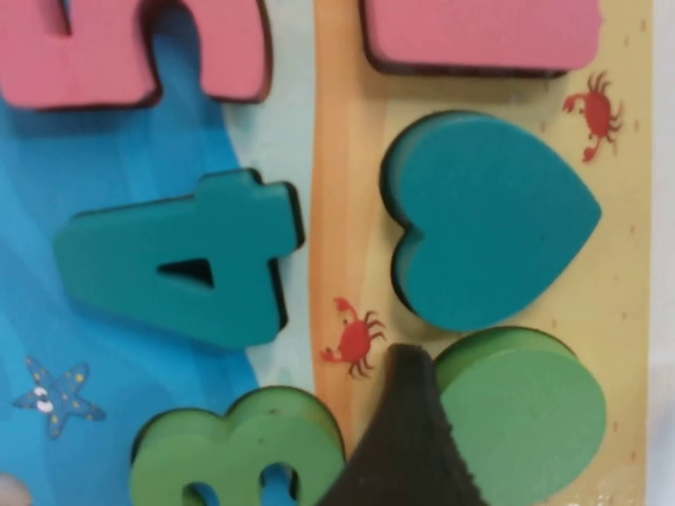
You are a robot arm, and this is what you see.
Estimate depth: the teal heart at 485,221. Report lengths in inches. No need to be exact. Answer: approx. 4 in
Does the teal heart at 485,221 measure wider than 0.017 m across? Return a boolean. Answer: true
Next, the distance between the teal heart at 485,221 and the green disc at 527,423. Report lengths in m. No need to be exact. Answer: approx. 0.04 m
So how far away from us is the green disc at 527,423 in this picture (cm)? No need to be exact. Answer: approx. 12 cm
